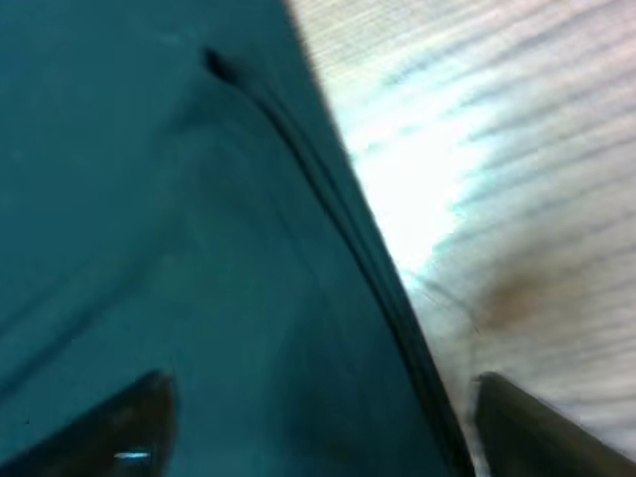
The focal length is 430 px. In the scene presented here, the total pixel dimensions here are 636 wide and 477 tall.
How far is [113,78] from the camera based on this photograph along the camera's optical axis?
0.182 m

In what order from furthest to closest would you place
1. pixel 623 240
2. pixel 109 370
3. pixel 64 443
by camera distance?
pixel 109 370 → pixel 623 240 → pixel 64 443

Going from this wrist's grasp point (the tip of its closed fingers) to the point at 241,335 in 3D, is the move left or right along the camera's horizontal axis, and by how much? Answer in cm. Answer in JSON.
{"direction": "left", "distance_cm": 3.0}

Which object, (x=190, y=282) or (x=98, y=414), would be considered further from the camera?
(x=190, y=282)

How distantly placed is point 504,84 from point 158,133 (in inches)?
5.20

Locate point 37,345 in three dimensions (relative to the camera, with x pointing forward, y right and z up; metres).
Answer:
(0.192, -0.125, -0.048)

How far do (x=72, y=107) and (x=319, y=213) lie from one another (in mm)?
124

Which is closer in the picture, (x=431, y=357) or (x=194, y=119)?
(x=431, y=357)

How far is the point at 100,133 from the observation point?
18.5 cm

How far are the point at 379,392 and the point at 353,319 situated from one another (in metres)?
0.027

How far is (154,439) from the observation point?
8.6cm

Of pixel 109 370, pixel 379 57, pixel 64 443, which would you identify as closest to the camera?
pixel 64 443

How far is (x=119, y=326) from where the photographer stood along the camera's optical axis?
0.180m

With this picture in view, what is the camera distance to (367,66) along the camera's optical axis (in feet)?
0.508

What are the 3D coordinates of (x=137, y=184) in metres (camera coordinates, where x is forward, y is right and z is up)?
(0.179, -0.075, 0.022)

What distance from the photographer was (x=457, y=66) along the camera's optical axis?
146 millimetres

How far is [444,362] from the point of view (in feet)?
0.478

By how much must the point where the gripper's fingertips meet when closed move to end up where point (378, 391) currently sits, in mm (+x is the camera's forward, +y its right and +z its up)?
(55, 20, -19)

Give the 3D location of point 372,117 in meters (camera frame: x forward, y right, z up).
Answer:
(0.154, 0.020, 0.044)

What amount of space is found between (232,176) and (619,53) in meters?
0.136

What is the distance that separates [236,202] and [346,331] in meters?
0.064

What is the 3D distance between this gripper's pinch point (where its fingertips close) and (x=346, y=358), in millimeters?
59

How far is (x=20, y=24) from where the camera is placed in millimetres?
198

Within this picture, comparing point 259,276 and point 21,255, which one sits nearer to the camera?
point 259,276

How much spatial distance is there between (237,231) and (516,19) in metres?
0.122

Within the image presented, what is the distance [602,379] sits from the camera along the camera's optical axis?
0.132 m

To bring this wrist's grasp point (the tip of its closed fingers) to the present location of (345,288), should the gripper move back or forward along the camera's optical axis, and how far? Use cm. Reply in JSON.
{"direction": "forward", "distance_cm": 5.8}
